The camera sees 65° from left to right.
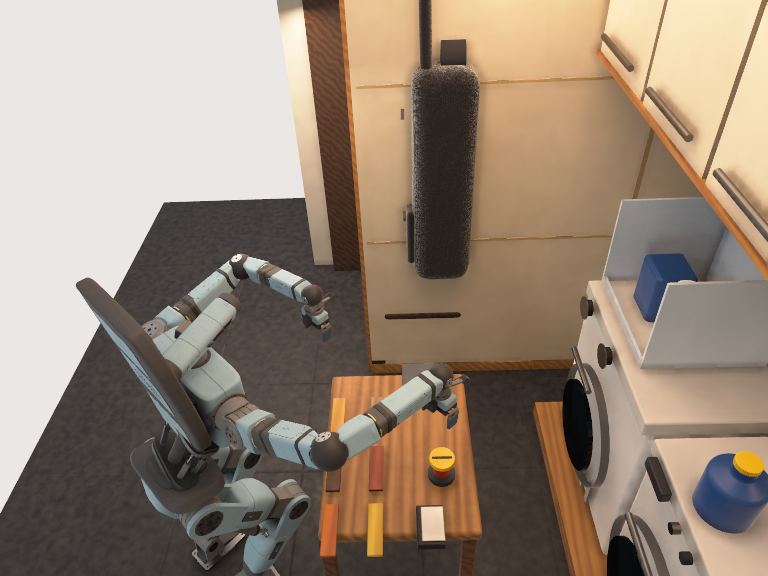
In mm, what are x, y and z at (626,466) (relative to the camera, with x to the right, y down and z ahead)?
(929, 684, 2324)

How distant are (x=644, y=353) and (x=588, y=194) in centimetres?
92.9

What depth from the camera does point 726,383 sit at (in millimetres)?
2197

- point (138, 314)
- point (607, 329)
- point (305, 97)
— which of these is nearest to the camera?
point (607, 329)

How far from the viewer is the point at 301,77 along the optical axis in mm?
3585

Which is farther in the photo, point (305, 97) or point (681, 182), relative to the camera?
point (305, 97)

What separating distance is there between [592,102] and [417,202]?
2.795 ft

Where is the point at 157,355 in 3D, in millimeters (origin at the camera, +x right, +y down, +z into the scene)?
(-611, 182, 1637)

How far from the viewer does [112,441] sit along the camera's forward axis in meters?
3.34

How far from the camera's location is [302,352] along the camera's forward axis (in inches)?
149.86

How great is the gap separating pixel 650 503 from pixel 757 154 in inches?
50.51

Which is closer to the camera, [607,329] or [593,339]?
[607,329]

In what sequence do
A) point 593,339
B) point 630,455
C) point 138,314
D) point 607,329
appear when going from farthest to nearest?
point 138,314
point 593,339
point 607,329
point 630,455

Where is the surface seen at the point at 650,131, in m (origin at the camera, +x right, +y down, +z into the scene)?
(1.161, -0.682, 2.643)

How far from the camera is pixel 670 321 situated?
2107mm

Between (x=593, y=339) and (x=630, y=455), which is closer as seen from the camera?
(x=630, y=455)

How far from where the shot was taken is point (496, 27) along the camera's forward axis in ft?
7.78

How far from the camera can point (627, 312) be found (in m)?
2.50

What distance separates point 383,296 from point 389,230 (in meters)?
0.43

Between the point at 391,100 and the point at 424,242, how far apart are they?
67.5 centimetres

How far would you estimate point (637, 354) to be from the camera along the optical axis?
2.29m

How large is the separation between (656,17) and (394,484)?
1.74 metres

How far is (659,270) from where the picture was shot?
7.736 ft
